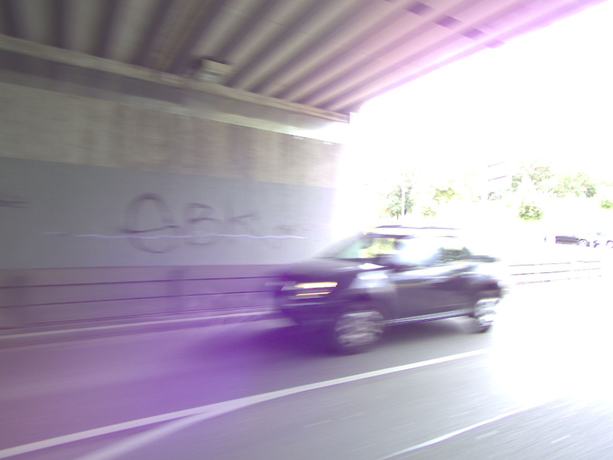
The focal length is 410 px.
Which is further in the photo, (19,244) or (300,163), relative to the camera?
(300,163)

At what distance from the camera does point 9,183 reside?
746 centimetres

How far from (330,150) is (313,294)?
6.31m

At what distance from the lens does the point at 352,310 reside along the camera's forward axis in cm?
525

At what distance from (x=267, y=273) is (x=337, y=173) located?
4.75m

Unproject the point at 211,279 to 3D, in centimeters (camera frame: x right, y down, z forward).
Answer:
(-163, 82, 697)

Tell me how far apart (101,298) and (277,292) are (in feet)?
9.71

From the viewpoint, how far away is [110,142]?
8326 mm

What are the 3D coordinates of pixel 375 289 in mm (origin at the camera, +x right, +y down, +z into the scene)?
(912, 752, 5294)

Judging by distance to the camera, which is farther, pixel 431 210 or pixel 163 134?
pixel 431 210

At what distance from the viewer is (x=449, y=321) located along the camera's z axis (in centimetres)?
702

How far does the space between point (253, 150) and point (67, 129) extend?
12.8 ft

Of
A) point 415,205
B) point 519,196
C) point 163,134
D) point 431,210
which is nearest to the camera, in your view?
point 163,134

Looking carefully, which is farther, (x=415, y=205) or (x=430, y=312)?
(x=415, y=205)

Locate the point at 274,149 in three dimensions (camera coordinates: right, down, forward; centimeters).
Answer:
(-80, -194, 1032)

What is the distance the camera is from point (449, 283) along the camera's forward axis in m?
6.24

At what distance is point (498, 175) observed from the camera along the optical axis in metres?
14.7

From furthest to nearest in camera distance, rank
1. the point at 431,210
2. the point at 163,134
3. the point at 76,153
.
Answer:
the point at 431,210
the point at 163,134
the point at 76,153

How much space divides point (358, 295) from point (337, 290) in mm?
338

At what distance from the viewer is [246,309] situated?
23.4 feet

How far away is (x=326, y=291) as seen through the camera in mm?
5596

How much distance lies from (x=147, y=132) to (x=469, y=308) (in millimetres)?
7137

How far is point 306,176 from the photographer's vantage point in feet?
35.4
